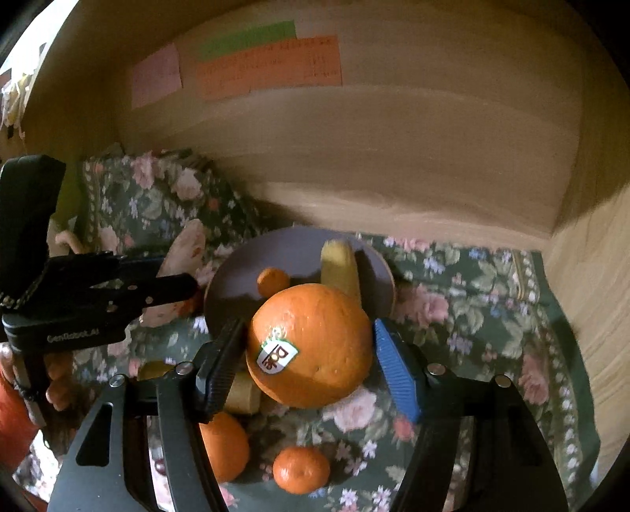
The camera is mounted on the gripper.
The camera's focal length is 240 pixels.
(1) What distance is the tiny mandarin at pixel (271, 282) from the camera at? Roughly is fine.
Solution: ~9 inches
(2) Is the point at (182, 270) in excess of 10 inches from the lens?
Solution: no
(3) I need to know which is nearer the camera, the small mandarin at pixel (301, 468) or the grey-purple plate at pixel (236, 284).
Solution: the small mandarin
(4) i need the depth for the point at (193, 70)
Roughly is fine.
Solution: ~9 inches
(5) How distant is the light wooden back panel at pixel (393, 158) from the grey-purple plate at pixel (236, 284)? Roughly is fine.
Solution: ~9 inches
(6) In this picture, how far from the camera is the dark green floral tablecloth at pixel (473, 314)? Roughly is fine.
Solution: ~8 inches
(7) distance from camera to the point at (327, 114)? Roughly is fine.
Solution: ~10 inches
